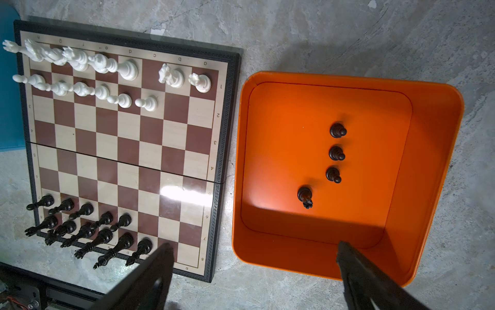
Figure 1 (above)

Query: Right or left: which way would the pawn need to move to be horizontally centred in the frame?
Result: right
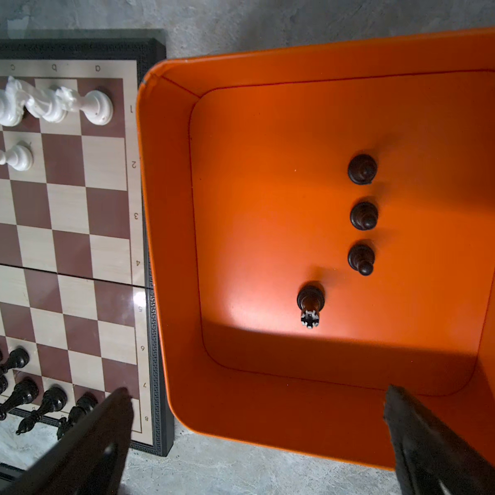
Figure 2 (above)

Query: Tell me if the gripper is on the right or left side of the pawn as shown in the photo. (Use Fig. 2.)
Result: left
